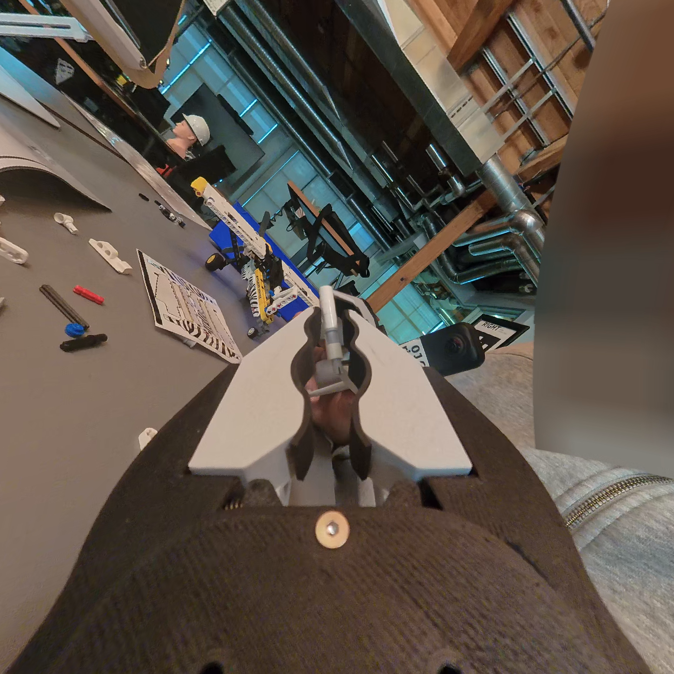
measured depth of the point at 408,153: 13 ft
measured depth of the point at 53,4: 6 ft
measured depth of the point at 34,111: 1 ft
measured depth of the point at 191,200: 8 ft
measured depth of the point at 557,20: 7 ft
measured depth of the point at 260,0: 13 ft
